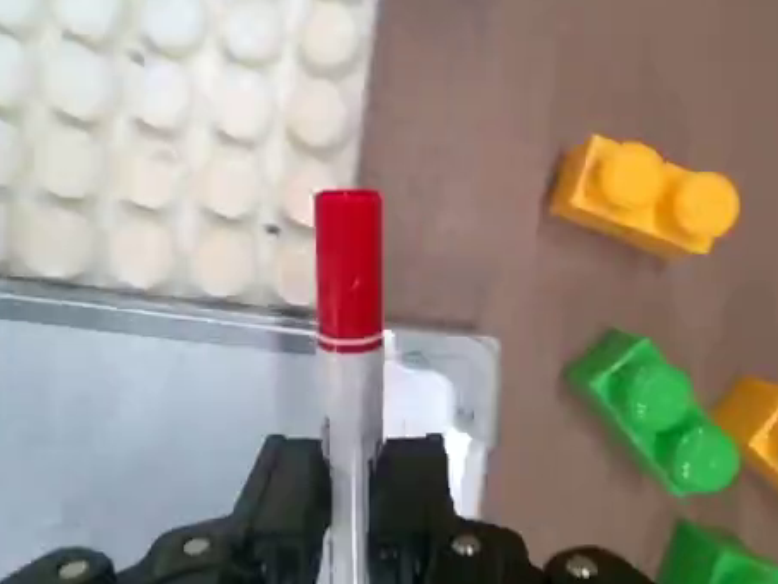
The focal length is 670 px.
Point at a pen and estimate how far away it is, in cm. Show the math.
Location: (349, 273)
Edges: (325, 428), (381, 428)
Apparent size = 381 - 325 = 56 px
True size ≈ 1.2 cm
Distance = focal length · true size / apparent size = 670 · 1.2 / 56 = 14.4 cm
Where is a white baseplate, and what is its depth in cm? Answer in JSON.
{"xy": [50, 136], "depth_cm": 25.1}
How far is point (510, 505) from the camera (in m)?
0.302
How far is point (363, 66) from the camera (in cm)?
27.3
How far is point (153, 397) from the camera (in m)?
0.264
